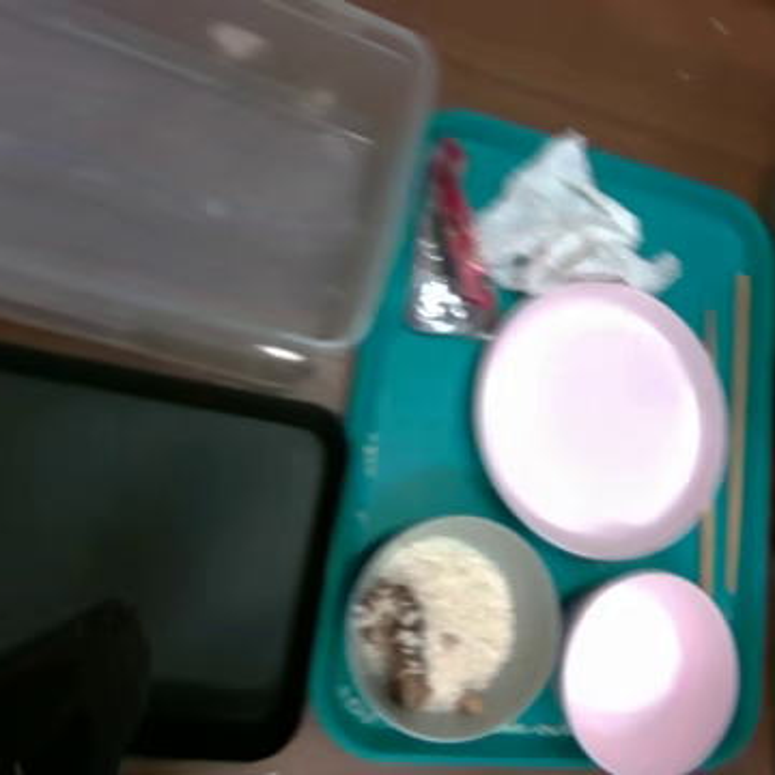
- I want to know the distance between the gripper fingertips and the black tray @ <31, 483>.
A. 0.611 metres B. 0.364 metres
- B.
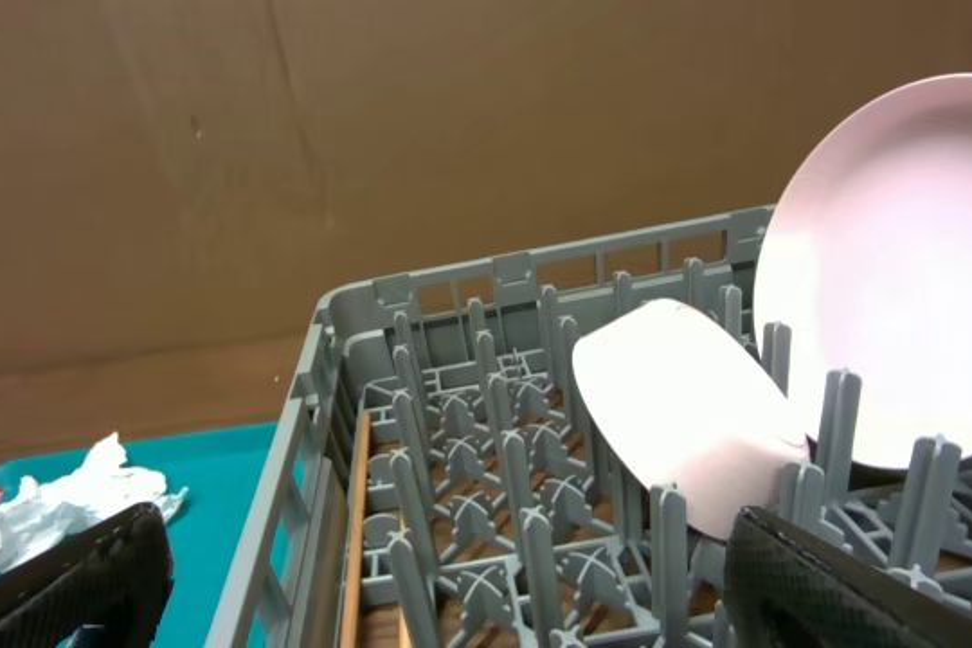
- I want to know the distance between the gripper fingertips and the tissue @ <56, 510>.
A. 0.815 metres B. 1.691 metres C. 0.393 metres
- C.
